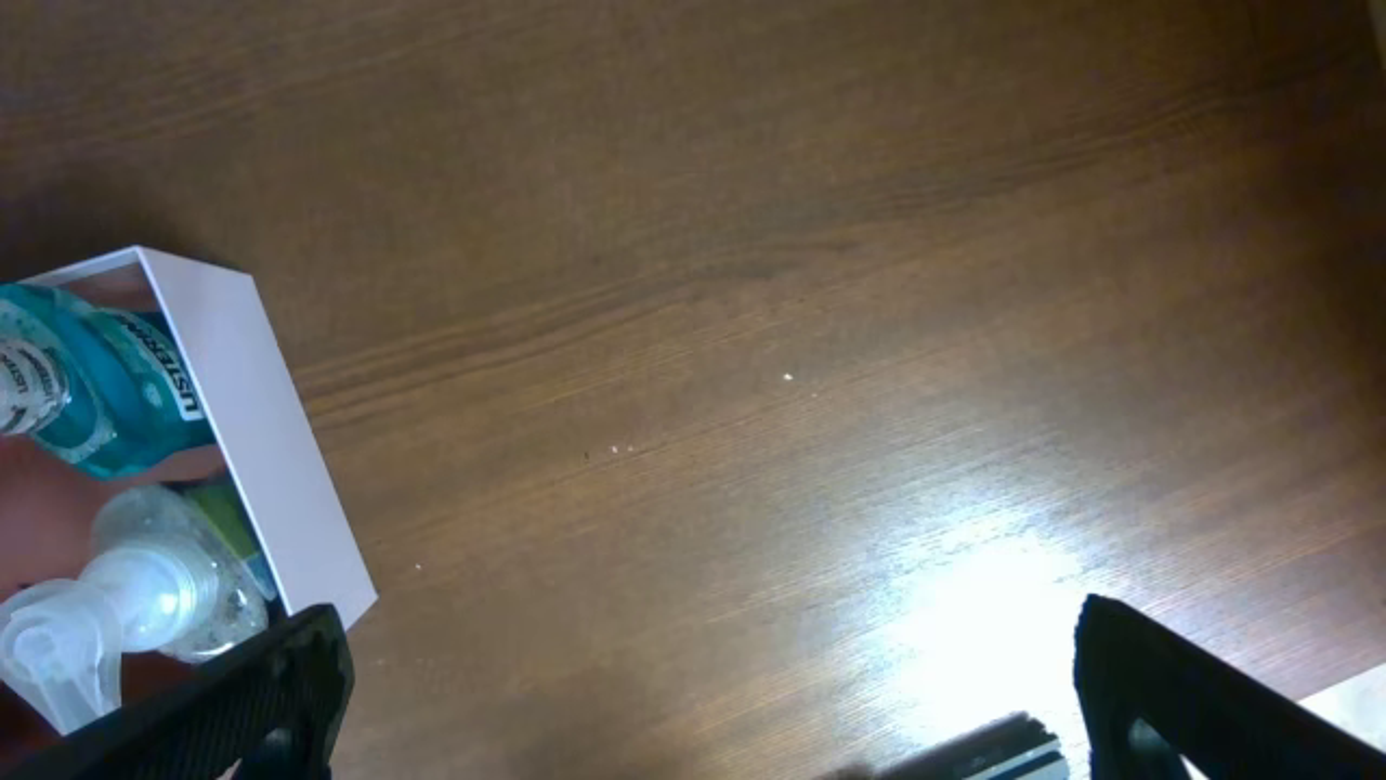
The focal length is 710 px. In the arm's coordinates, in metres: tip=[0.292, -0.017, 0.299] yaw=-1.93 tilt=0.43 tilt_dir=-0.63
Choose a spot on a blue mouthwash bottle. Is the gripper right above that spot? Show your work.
Blue mouthwash bottle: at (98, 397)
Where the gripper would land: (623, 439)
Gap right in the picture ≈ -0.188 m
Gap up in the picture ≈ 0.029 m
Picture right, in the arm's axes = (cos(yaw), sin(yaw)) = (cos(-1.93), sin(-1.93)) = (-0.352, -0.936)
Picture up, in the arm's axes = (-sin(yaw), cos(yaw)) = (0.936, -0.352)
Move = gap right × picture right + gap up × picture up = -0.188 × (-0.352, -0.936) + 0.029 × (0.936, -0.352) = (0.093, 0.166) m
New position = tip + move = (0.292, -0.017) + (0.093, 0.166) = (0.385, 0.149) m
Length of the move = √(0.093² + 0.166²) = 0.190 m
Lined up (within 0.02 m)? 0.190 ≥ 0.02, so no
